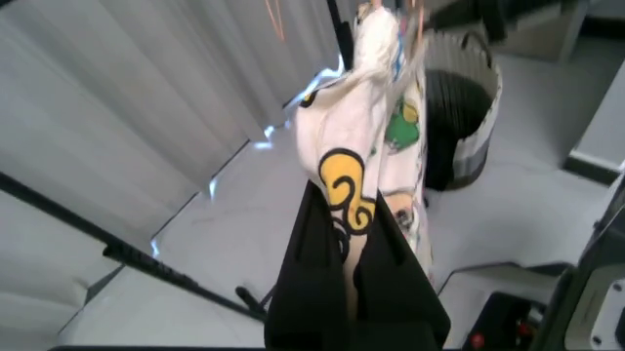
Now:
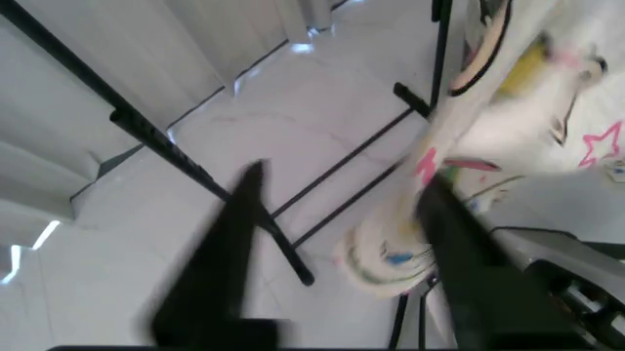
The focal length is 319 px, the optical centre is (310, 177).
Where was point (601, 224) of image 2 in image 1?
[546, 247]
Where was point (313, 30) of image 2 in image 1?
[270, 128]
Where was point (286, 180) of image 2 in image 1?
[269, 267]
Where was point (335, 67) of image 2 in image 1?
[294, 156]
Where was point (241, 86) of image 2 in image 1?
[216, 187]
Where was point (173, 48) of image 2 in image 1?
[148, 169]
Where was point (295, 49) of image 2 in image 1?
[257, 146]
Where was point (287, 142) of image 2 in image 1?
[264, 231]
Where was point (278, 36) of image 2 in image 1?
[240, 139]
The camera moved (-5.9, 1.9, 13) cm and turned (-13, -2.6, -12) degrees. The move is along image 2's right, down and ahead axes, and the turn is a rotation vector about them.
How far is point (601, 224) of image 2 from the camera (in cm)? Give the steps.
In image 1: (546, 247)
Lens distortion: small
With the camera's turn undone = (546, 247) rotated by (13, 2.6, 12) degrees = (546, 223)
Parallax in x = 546 - 601 = -55 px
Pixels from centre = 546 - 310 = 236 px
Depth = (focal length · move right - pixels from centre · move ahead) / parallax = (319 · (-5.9) - 236 · 13) / (-55) = (-1882.1 - 3068) / (-55) = -4950.1 / (-55) = 90.0 cm
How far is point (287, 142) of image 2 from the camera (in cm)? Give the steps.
In image 1: (264, 231)
Lens distortion: small
With the camera's turn undone = (264, 231) rotated by (13, 2.6, 12) degrees = (276, 149)
Parallax in x = 276 - 287 = -11 px
Pixels from centre = 276 - 310 = -34 px
Depth = (focal length · move right - pixels from centre · move ahead) / parallax = (319 · (-5.9) - (-34) · 13) / (-11) = (-1882.1 - (-442)) / (-11) = -1440.1 / (-11) = 130.9 cm
